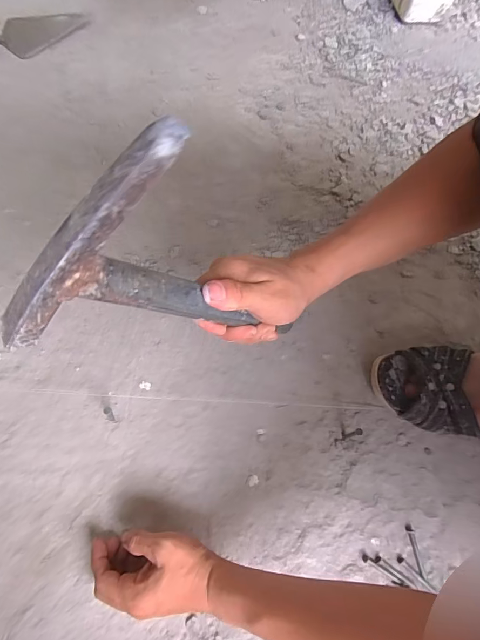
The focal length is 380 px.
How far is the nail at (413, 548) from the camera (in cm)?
41.8
